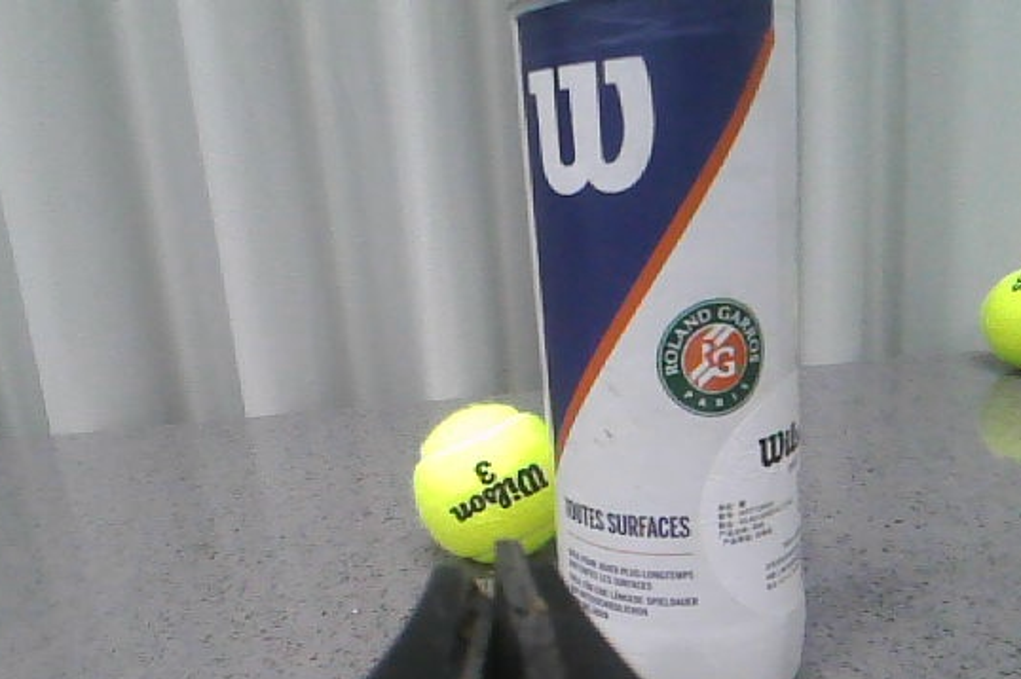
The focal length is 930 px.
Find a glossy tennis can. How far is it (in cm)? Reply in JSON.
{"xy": [659, 103], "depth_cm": 21.9}
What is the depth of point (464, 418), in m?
0.393
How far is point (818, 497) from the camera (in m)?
0.435
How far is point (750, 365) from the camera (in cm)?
24.0
